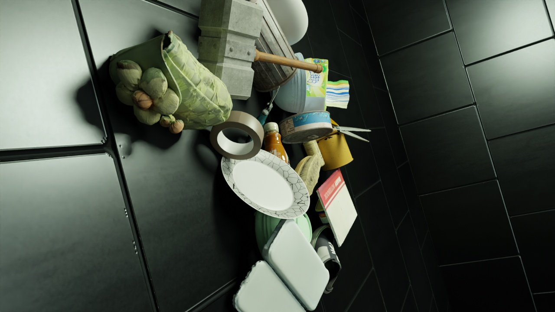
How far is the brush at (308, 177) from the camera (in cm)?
101.5
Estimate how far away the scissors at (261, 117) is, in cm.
80.3
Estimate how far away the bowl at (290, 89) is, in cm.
98.3
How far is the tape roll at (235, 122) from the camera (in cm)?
71.5
